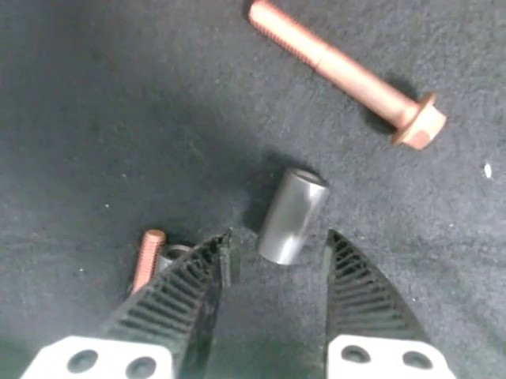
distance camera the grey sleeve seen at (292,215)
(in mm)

Approx. 135 mm

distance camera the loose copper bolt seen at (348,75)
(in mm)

Approx. 117 mm

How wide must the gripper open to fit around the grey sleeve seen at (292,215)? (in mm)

Approx. 19 mm

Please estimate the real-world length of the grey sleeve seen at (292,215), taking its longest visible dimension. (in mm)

Approx. 38 mm

